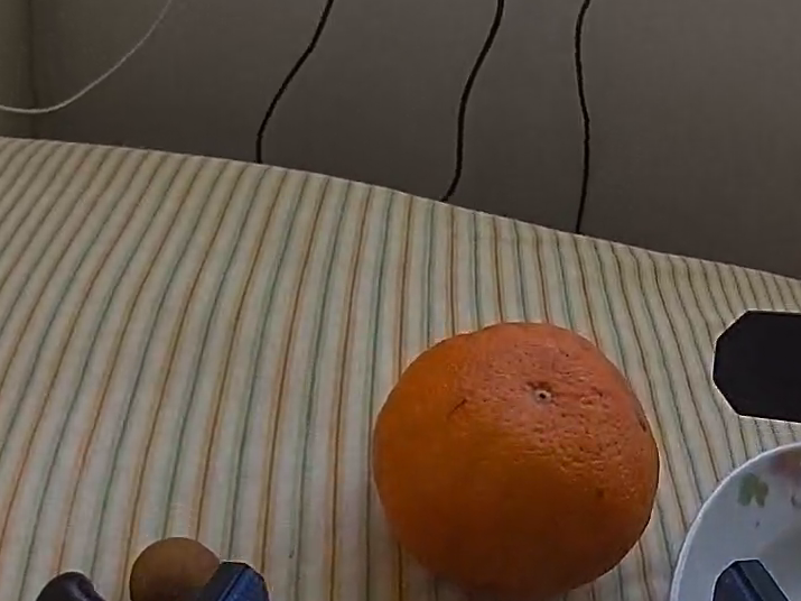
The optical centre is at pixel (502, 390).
how far is the small brown kiwi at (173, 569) from the camera along each axis (x right, y down, z forward)? give three numbers in mm.
Answer: (-73, 42, 139)
